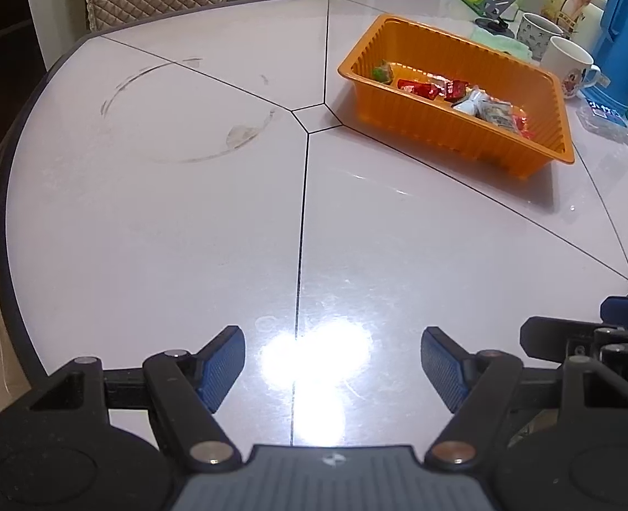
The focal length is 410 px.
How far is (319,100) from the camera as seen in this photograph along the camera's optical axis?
1.565 feet

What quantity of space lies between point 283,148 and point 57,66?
40.4 centimetres

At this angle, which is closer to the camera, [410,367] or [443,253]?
[410,367]

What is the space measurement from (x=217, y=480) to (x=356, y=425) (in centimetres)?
24.1

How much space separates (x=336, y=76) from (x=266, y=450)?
524 mm

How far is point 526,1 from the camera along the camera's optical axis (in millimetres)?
1150

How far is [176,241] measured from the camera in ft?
1.135

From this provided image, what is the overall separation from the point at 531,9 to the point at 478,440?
1.620 m

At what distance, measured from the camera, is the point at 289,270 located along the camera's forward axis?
0.342 meters

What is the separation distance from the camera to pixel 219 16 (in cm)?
59.4

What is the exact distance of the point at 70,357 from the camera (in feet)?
0.910

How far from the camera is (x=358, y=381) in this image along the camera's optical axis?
0.294 m

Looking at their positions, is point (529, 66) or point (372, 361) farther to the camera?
point (529, 66)

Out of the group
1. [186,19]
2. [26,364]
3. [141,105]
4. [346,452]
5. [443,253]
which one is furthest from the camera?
[186,19]

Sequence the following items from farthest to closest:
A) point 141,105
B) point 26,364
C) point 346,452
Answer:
1. point 141,105
2. point 26,364
3. point 346,452

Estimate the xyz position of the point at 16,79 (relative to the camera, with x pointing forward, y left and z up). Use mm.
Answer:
(1603, 1580, 887)

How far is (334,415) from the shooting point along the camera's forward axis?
0.915ft

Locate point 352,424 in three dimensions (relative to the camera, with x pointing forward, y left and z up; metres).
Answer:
(0.276, -0.026, -0.120)

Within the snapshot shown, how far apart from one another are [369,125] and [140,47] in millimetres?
369

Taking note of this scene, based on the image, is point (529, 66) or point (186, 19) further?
point (186, 19)

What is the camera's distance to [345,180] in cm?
40.4

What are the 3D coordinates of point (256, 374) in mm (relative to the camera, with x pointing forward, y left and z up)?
(290, 42, -87)

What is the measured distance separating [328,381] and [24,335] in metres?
0.253
